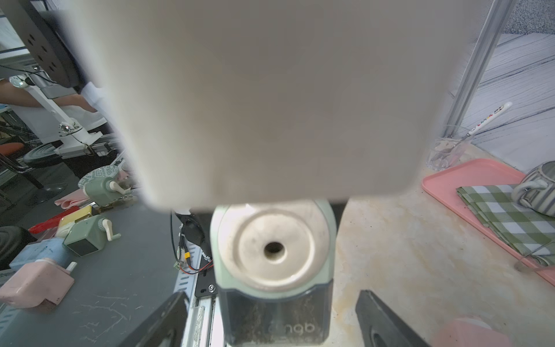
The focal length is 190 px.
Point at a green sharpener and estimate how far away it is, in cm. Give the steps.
Location: (87, 237)
Edges: (80, 221), (99, 250)
Size in the image = √((99 − 80)² + (250 − 221)²) = 35 px
True size ≈ 8.3 cm
Distance = focal length × true size / size in the image = 190 × 8.3 / 35 = 45.1 cm
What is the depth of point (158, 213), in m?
0.542
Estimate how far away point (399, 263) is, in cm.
35.5
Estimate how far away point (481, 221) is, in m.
0.382
